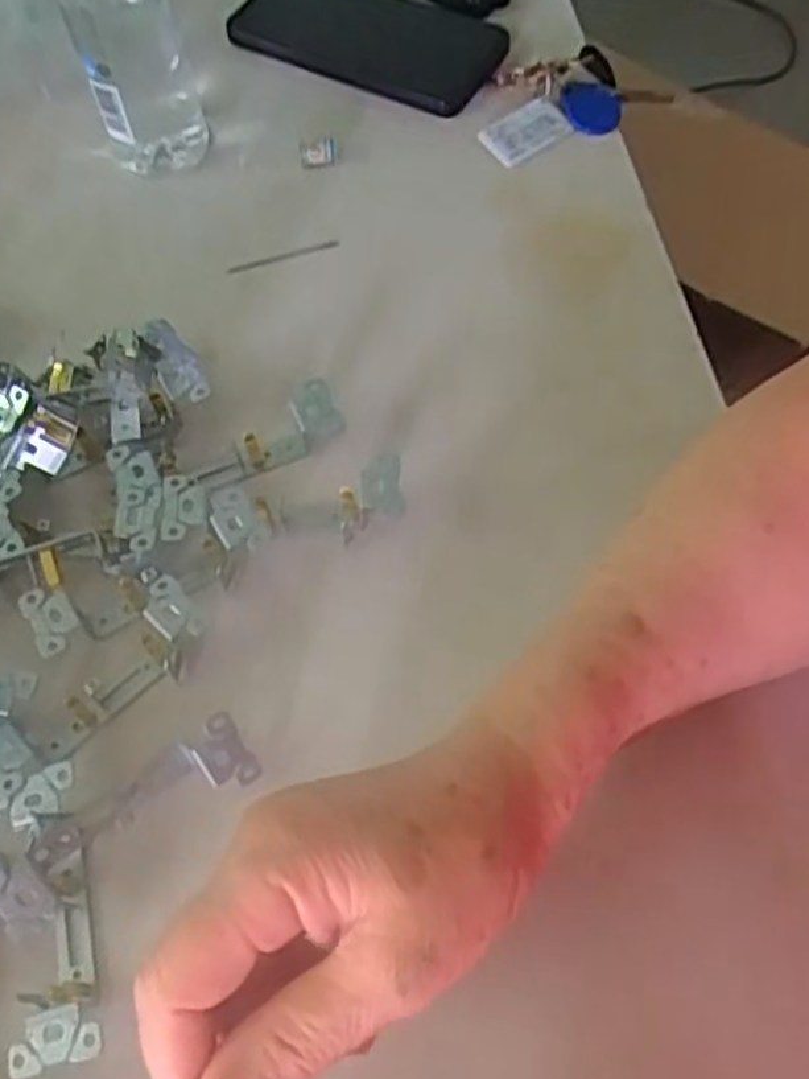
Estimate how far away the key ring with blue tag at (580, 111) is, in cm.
52.9
